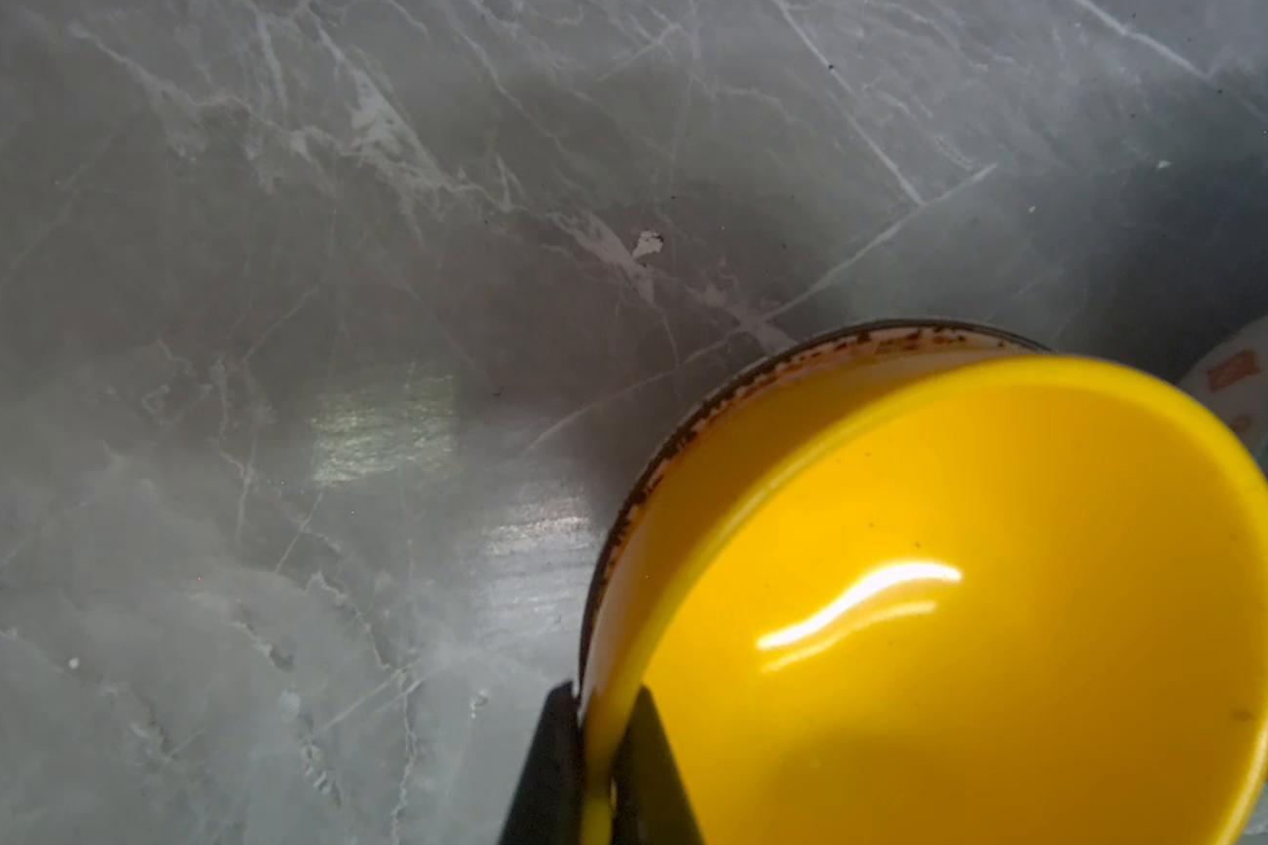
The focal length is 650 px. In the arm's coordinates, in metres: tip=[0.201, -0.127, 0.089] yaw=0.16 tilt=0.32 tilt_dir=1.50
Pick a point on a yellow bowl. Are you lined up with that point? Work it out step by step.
Yellow bowl: pixel (944, 594)
Where the gripper would land: (571, 504)
Error right in the picture ≈ 0.075 m
Error up in the picture ≈ -0.003 m
Picture right, in the arm's axes = (cos(yaw), sin(yaw)) = (cos(0.16), sin(0.16)) = (0.987, 0.159)
Picture up, in the arm's axes = (-sin(yaw), cos(yaw)) = (-0.159, 0.987)
Move = error right × picture right + error up × picture up = 0.075 × (0.987, 0.159) + (-0.003) × (-0.159, 0.987) = (0.075, 0.009) m
Target = tip + move = (0.201, -0.127) + (0.075, 0.009) = (0.276, -0.118) m
Length of the move = √(0.075² + 0.009²) = 0.076 m
Lined up (within 0.02 m)? 0.076 ≥ 0.02, so no
